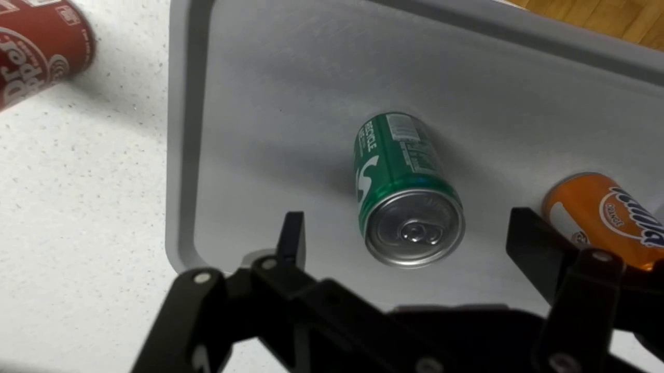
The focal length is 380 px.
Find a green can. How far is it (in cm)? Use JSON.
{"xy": [411, 213], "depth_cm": 19.6}
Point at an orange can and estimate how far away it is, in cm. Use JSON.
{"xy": [591, 210], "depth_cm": 26.9}
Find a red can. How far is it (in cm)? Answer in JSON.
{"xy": [47, 42], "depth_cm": 21.4}
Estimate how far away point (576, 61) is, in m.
0.25
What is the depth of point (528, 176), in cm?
30.3
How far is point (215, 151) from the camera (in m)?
0.30
